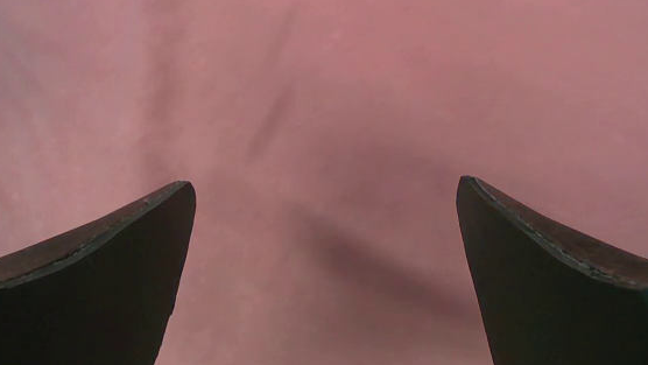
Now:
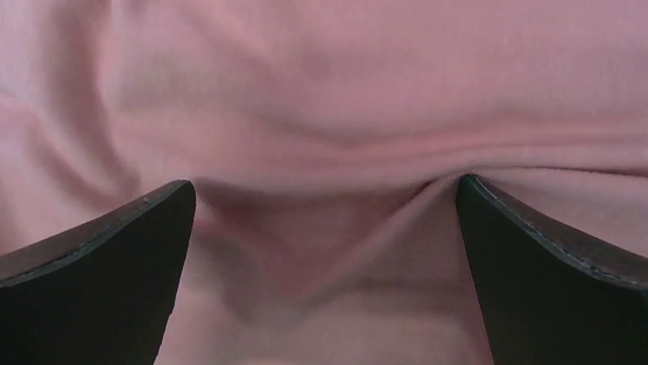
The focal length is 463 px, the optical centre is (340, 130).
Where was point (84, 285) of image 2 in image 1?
on the gripper
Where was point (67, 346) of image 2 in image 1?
on the gripper
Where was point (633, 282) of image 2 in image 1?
on the gripper
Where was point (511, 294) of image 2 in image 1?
on the gripper
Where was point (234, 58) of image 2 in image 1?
hidden
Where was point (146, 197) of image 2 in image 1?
on the gripper
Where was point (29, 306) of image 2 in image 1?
on the gripper
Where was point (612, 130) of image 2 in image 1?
out of view
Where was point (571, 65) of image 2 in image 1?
out of view
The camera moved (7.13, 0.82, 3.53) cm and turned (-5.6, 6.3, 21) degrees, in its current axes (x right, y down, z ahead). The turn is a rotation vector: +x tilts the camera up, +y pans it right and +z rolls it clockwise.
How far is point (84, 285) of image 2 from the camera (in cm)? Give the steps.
In image 1: it moves with the camera, so can't triangulate
Depth ≈ 8.6 cm
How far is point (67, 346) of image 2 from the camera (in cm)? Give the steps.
In image 1: it moves with the camera, so can't triangulate
Depth ≈ 8.1 cm
